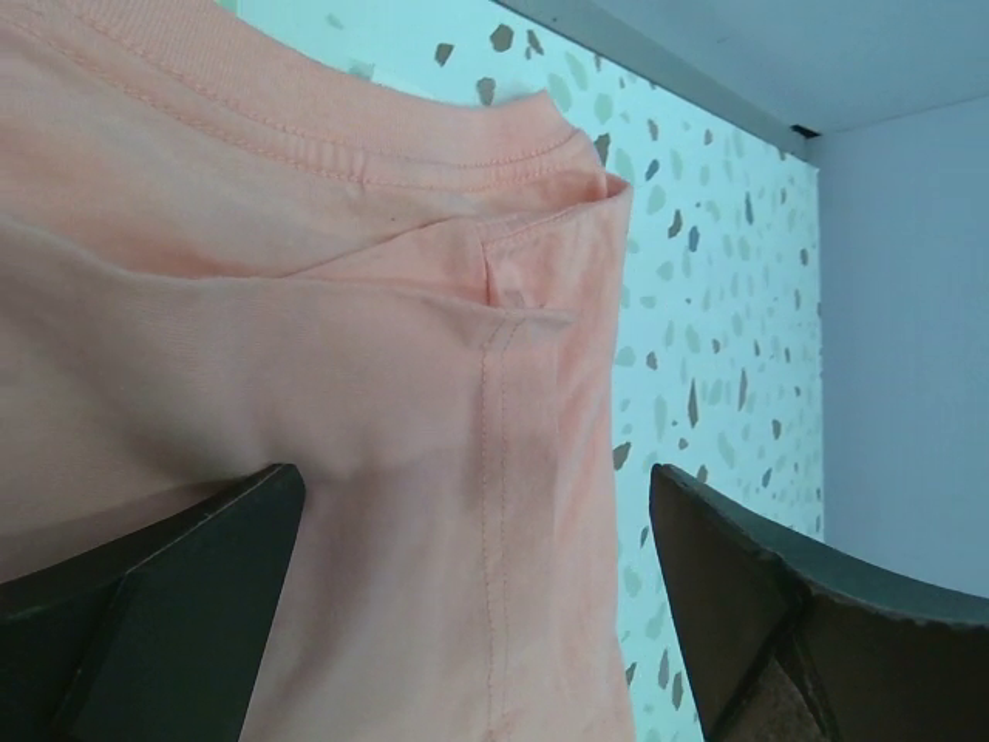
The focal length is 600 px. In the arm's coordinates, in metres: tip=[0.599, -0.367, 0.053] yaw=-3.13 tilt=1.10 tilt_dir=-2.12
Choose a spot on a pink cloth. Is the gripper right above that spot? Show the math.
Pink cloth: at (272, 255)
Where the gripper would land: (409, 466)
Gap right in the picture ≈ -0.038 m
Gap up in the picture ≈ 0.051 m
Picture right, in the arm's axes = (cos(yaw), sin(yaw)) = (cos(-3.13), sin(-3.13)) = (-1.000, -0.012)
Picture up, in the arm's axes = (-sin(yaw), cos(yaw)) = (0.012, -1.000)
Move = gap right × picture right + gap up × picture up = -0.038 × (-1.000, -0.012) + 0.051 × (0.012, -1.000) = (0.039, -0.051) m
Goal = tip + move = (0.599, -0.367) + (0.039, -0.051) = (0.638, -0.418) m
Length of the move = √(0.039² + (-0.051)²) = 0.064 m
Lined up (within 0.02 m)? 0.064 ≥ 0.02, so no
